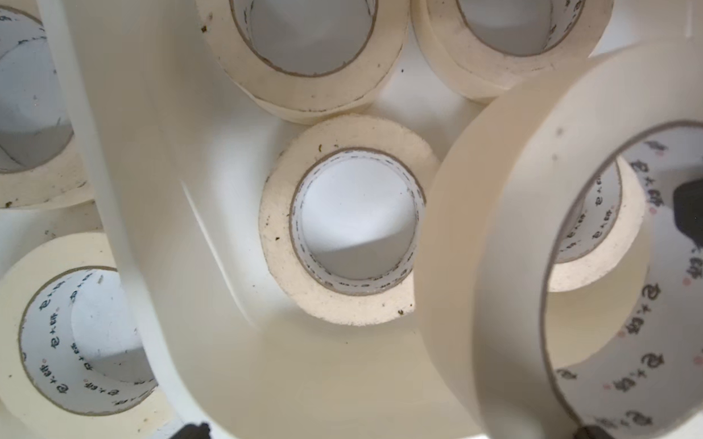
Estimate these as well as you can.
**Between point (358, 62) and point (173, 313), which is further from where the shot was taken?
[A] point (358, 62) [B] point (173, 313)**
[A]

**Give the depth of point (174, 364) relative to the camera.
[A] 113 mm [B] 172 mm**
[B]

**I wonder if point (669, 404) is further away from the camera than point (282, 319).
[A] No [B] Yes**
[A]

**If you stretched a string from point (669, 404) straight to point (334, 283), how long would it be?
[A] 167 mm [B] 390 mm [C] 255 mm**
[A]

